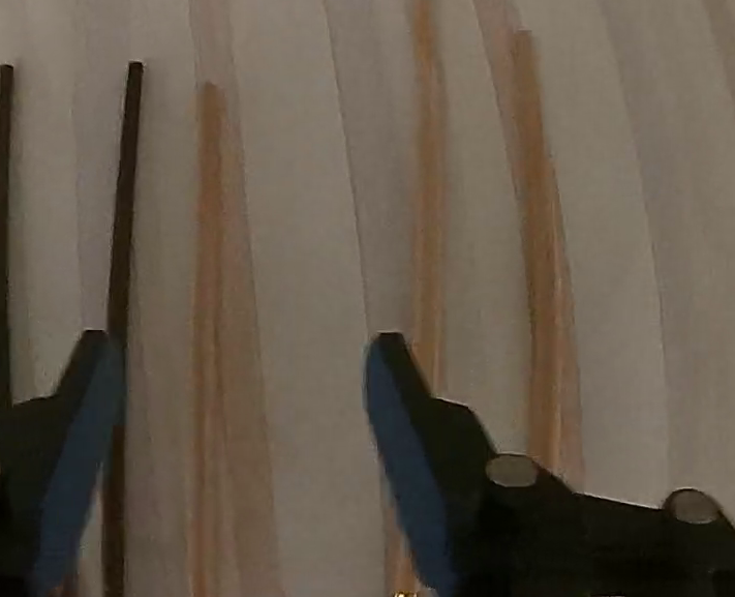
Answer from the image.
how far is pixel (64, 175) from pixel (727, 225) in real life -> ~0.215 m.
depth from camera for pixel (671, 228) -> ~0.188 m.
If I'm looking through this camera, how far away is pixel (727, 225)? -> ~0.189 m.
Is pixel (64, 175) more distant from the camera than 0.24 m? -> Nope.
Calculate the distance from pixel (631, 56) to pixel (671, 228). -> ~0.057 m.
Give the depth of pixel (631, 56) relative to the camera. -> ~0.187 m.
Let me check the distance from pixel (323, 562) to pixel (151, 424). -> ~0.066 m.
